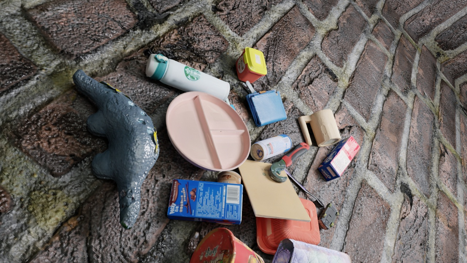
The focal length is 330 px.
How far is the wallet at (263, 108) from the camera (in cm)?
103.6
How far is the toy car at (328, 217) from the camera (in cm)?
97.5
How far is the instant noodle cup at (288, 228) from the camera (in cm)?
85.4
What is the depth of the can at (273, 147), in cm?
95.1
